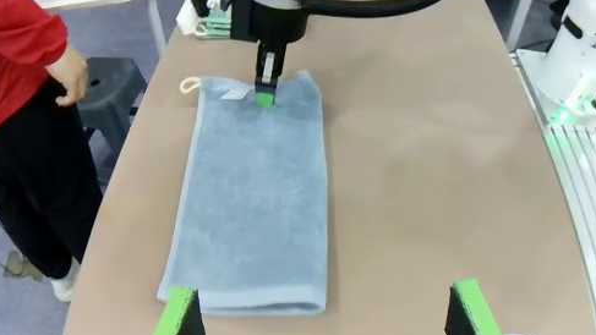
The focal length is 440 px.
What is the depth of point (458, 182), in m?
0.547
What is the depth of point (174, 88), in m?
0.646
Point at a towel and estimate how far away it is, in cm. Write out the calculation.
Pixel: (250, 236)
Opposite edges: (181, 193), (327, 193)
Size in the image = 327 - 181 = 146 px
True size ≈ 17.8 cm
Distance = focal length · true size / size in the image = 440 · 17.8 / 146 = 53.6 cm
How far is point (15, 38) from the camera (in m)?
0.502
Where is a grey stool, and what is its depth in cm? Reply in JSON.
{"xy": [118, 81], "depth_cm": 133.6}
